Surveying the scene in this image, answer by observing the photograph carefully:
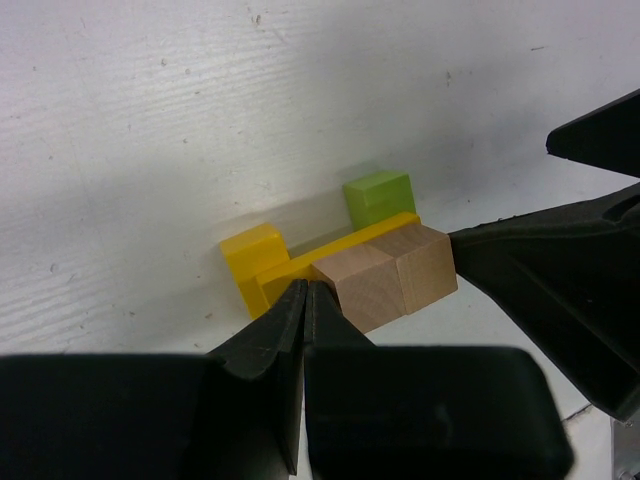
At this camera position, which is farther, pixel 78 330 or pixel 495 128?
pixel 495 128

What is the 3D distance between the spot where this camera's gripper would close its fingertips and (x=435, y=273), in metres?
0.06

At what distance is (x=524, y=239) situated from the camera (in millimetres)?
135

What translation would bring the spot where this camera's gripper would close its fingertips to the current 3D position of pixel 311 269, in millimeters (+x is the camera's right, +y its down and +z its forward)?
(2, -14, 12)

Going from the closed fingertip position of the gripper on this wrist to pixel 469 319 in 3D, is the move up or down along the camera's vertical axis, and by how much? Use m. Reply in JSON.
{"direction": "down", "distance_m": 0.026}

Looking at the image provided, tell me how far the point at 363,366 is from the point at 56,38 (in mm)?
172

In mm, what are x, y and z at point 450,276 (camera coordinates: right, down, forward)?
(52, 14, 164)

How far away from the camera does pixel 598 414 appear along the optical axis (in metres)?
0.31

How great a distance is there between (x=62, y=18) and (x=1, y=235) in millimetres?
84

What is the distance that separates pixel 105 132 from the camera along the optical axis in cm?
15.3

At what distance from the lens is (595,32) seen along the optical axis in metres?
0.24

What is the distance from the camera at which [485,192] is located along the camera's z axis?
9.13 inches

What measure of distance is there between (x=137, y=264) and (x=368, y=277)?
100 millimetres

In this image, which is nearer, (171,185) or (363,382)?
(363,382)

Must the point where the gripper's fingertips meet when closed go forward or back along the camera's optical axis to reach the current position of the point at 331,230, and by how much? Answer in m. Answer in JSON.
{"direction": "forward", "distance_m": 0.050}

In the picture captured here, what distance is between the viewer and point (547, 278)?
135 mm

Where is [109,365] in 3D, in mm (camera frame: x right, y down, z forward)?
(-19, 11, 33)

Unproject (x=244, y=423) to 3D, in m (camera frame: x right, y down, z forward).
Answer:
(-0.011, 0.023, 0.050)

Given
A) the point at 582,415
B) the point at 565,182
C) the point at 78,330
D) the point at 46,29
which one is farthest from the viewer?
the point at 582,415

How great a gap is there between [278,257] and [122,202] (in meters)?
0.07

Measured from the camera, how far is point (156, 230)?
0.553ft

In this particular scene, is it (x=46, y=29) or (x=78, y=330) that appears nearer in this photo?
(x=46, y=29)

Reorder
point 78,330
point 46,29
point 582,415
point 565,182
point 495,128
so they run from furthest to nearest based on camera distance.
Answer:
point 582,415 → point 565,182 → point 495,128 → point 78,330 → point 46,29

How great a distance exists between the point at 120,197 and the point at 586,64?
10.89 inches

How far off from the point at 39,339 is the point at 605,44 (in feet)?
1.15

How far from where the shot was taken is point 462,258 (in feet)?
0.54

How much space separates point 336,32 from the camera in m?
0.18
